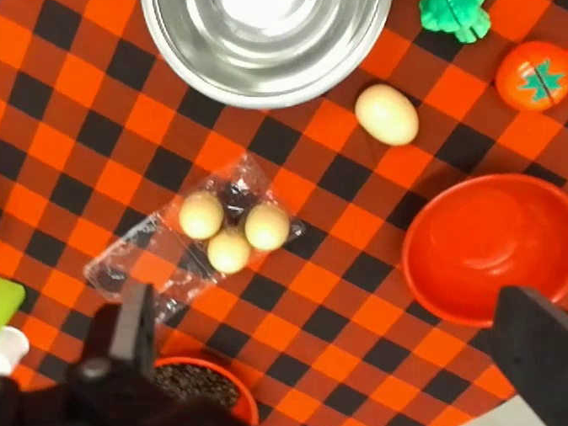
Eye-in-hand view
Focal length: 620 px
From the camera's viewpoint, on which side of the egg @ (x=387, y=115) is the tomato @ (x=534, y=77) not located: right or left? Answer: left
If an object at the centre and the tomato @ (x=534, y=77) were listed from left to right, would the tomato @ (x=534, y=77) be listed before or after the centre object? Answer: after
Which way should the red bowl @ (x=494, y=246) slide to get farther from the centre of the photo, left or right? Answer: right
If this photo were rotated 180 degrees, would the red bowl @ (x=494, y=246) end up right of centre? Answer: no
